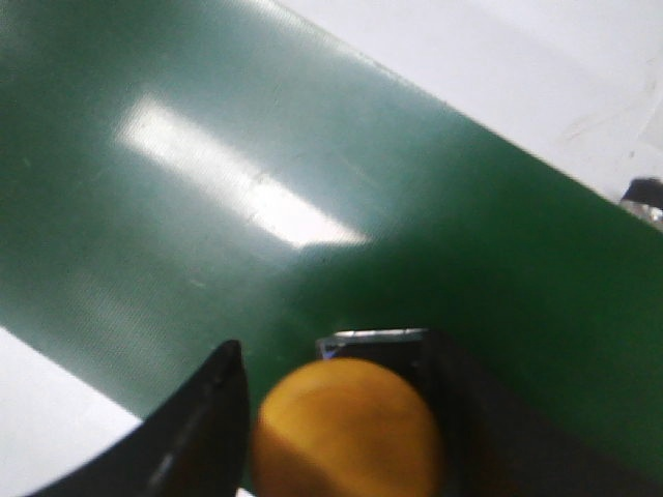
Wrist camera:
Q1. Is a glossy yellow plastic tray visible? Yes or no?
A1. No

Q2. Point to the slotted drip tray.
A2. I don't see the slotted drip tray anywhere in the frame.

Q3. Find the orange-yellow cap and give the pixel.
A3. (348, 435)

